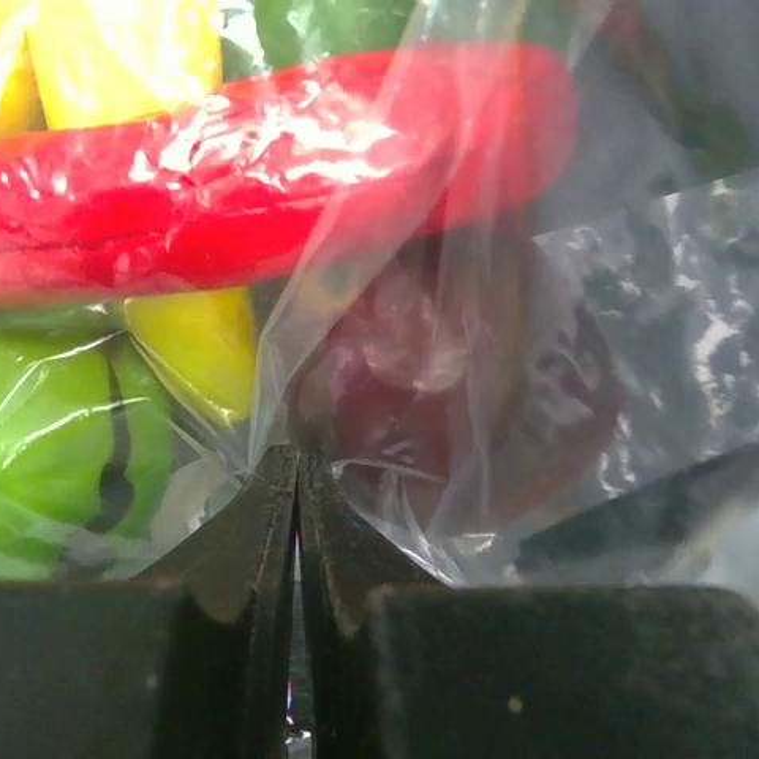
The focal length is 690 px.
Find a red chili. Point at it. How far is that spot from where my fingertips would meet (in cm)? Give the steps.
Where the fingertips would meet: pixel (294, 467), depth ~ 14.9 cm
Red chili: pixel (348, 154), depth ~ 10.6 cm
Forward = object depth - fingertip depth = 10.6 - 14.9 = -4.3 cm
Right of the fingertips ~ 0.9 cm
Down from the fingertips ~ -5.4 cm
Straight-line distance = sqrt(forward**2 + right**2 + down**2) = sqrt((-4.3)**2 + 0.9**2 + (-5.4)**2) = 7.0 cm
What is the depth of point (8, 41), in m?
0.112
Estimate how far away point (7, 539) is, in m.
0.118
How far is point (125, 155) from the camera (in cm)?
10.1
